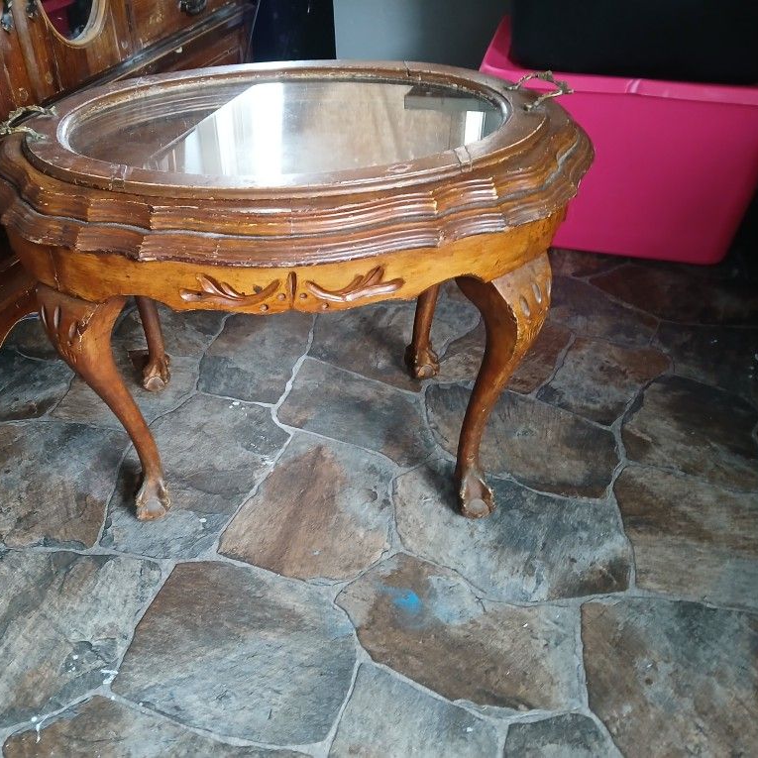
(1) The glass top at <282, 128> length? In millimeters, please.
Solution: close to 539 mm
(2) I'm wondering how far the gray stone tile at <241, 656> is from the glass top at <282, 128>. In millimeters, please.
Solution: Estimated: 650 mm.
(3) Give your best guess for how wide the gray stone tile at <241, 656> is. In millimeters, please.
Solution: 261 mm
(4) What's the camera's distance to the glass top at <282, 128>? In millimeters, please.
Solution: About 1182 mm from the camera.
